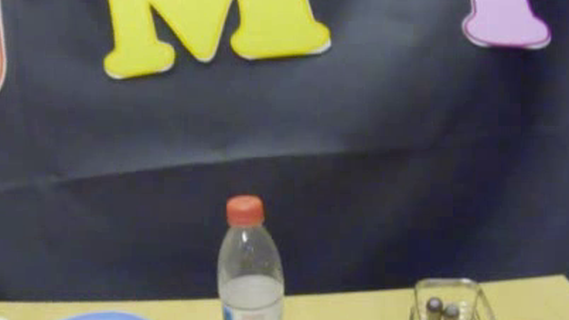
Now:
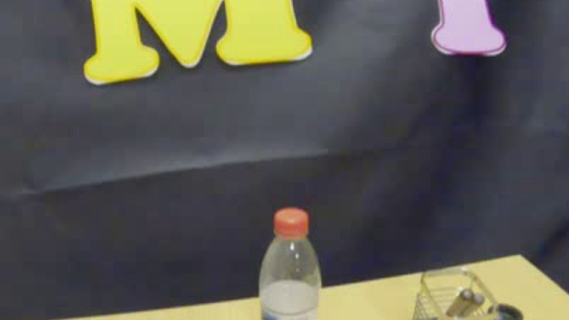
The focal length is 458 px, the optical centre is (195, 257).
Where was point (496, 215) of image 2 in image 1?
[548, 232]
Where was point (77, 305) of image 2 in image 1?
[92, 289]
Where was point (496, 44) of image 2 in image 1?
[538, 36]
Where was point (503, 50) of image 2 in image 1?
[548, 43]
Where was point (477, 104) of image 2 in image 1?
[525, 105]
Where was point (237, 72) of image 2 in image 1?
[254, 67]
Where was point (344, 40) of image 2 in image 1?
[367, 32]
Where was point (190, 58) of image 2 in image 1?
[205, 53]
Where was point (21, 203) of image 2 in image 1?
[48, 190]
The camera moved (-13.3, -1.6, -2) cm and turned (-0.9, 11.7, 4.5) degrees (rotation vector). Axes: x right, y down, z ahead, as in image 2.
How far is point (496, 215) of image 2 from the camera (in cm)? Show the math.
Match in image 1: (548, 232)
Lens distortion: too large to triangulate
Depth by eye ≈ 79.3 cm
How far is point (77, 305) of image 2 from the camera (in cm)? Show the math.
Match in image 1: (92, 289)
Lens distortion: too large to triangulate
Depth by eye ≈ 81.6 cm
